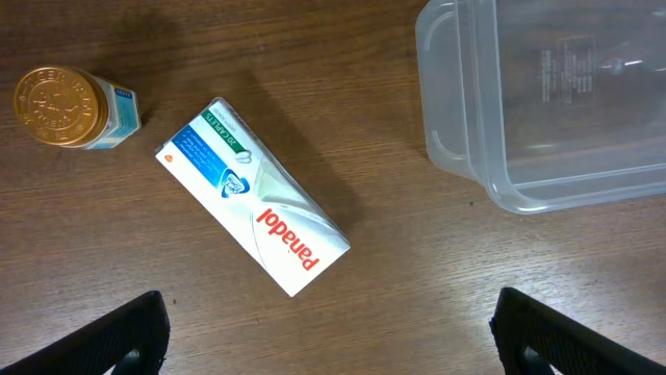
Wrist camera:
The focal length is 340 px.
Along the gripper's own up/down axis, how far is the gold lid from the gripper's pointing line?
3.6 cm up

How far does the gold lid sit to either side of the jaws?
13.3 cm to the left

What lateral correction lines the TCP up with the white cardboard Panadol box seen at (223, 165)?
6.4 cm to the left

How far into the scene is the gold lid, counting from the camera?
16.4 cm

